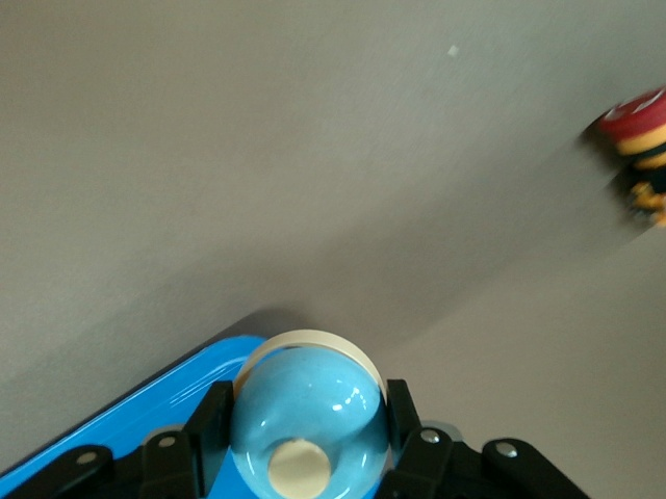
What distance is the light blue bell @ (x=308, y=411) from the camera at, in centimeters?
13.0 centimeters
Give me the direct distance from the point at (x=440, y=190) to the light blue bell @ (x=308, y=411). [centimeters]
16.6 centimeters
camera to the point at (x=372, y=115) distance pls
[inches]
9.5 inches
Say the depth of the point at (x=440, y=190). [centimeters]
24.9 centimeters
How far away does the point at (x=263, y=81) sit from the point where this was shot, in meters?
0.234 meters
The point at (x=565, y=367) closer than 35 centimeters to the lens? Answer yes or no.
Yes
